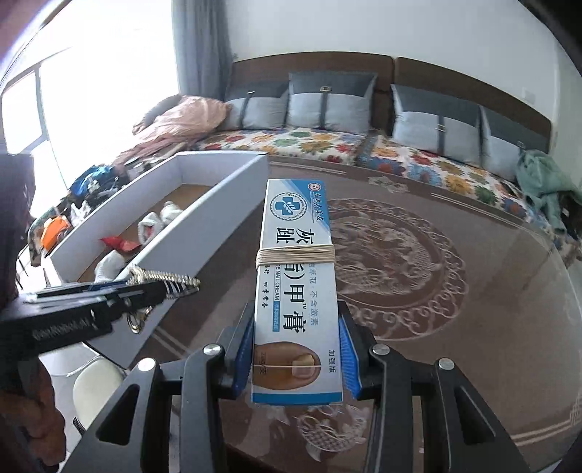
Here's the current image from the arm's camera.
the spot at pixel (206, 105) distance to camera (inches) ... 49.8
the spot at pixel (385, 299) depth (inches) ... 11.8
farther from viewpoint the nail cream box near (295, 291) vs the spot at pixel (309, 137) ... spot at pixel (309, 137)
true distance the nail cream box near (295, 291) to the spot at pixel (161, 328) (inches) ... 10.8
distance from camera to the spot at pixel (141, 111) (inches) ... 48.4
